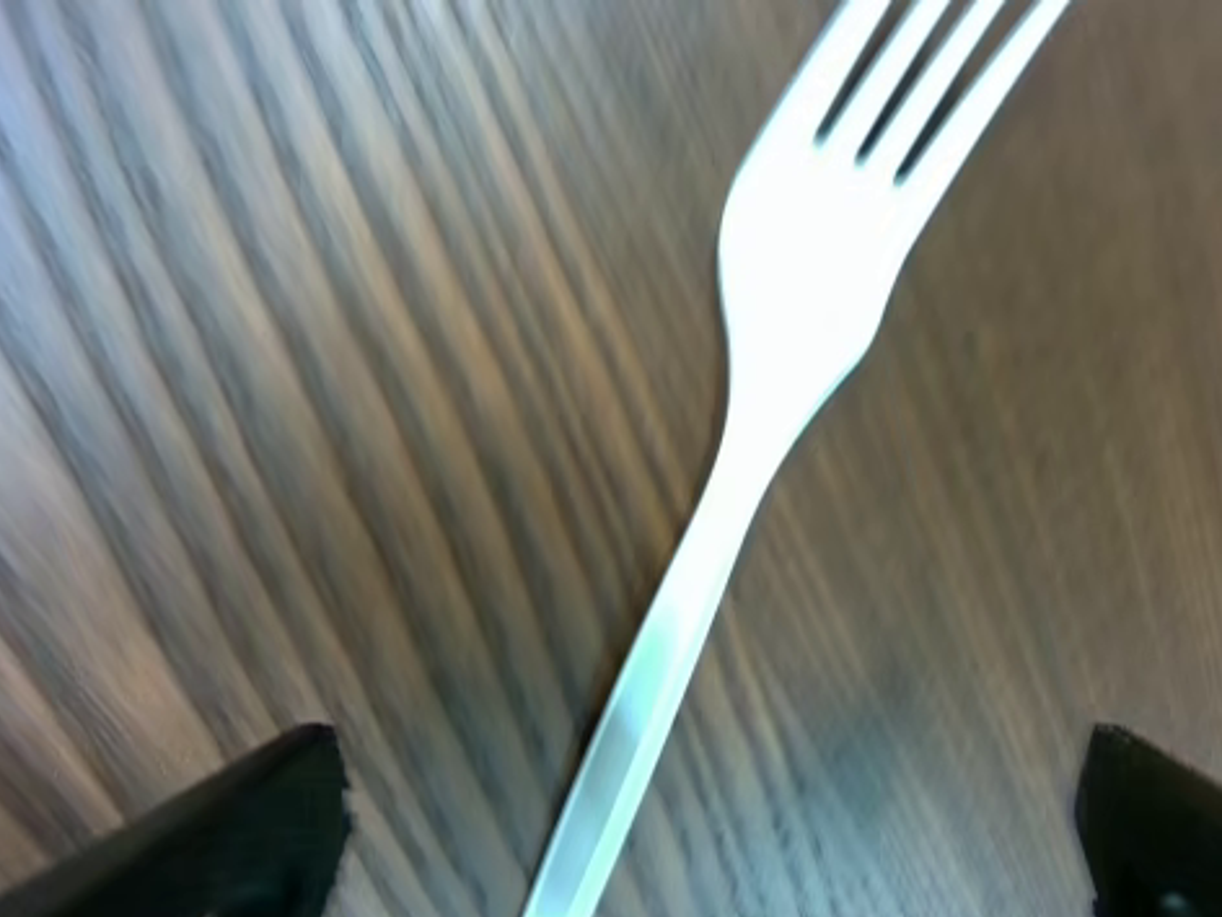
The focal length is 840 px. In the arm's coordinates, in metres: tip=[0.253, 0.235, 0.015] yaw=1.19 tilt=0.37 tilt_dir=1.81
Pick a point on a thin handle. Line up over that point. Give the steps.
Thin handle: at (630, 736)
Where the gripper would land: (647, 650)
Gap right in the image ≈ -0.003 m
Gap up in the image ≈ -0.014 m
Image right, in the arm's axes = (cos(yaw), sin(yaw)) = (cos(1.19), sin(1.19)) = (0.372, 0.928)
Image up, in the arm's axes = (-sin(yaw), cos(yaw)) = (-0.928, 0.372)
Move = gap right × image right + gap up × image up = -0.003 × (0.372, 0.928) + (-0.014) × (-0.928, 0.372) = (0.012, -0.008) m
New position = tip + move = (0.253, 0.235) + (0.012, -0.008) = (0.265, 0.227) m
Distance to move = √(0.012² + (-0.008)²) = 0.014 m
Lined up already (within 0.02 m)? 0.014 < 0.02, so yes
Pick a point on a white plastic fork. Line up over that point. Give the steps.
White plastic fork: at (827, 216)
Where the gripper would land: (647, 650)
Gap right in the image ≈ 0.026 m
Gap up in the image ≈ 0.061 m
Image right, in the arm's axes = (cos(yaw), sin(yaw)) = (cos(1.19), sin(1.19)) = (0.372, 0.928)
Image up, in the arm's axes = (-sin(yaw), cos(yaw)) = (-0.928, 0.372)
Move = gap right × image right + gap up × image up = 0.026 × (0.372, 0.928) + 0.061 × (-0.928, 0.372) = (-0.047, 0.047) m
New position = tip + move = (0.253, 0.235) + (-0.047, 0.047) = (0.206, 0.282) m
Distance to move = √((-0.047)² + 0.047²) = 0.066 m
Lined up already (within 0.02 m)? 0.066 ≥ 0.02, so no
